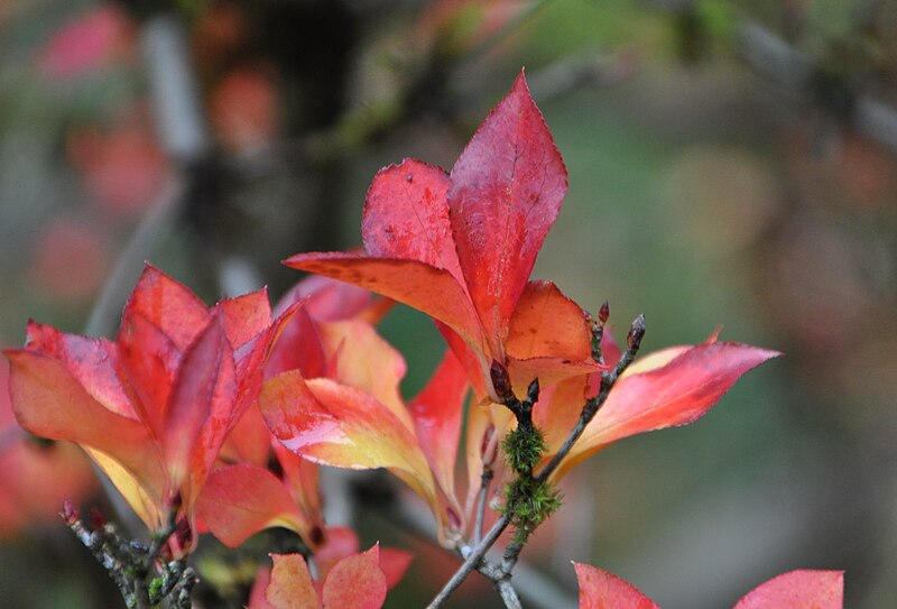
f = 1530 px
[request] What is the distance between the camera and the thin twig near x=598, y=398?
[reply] Around 22.0 cm
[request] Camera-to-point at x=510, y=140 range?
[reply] Around 21.7 cm
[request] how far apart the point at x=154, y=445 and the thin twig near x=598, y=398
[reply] Around 6.5 cm
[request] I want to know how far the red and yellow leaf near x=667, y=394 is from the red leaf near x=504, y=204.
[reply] Around 4.0 cm
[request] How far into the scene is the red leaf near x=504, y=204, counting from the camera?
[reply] Around 21.8 cm
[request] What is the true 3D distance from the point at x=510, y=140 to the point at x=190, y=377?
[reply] Around 5.6 cm
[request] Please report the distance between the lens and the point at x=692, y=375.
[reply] Around 23.0 cm
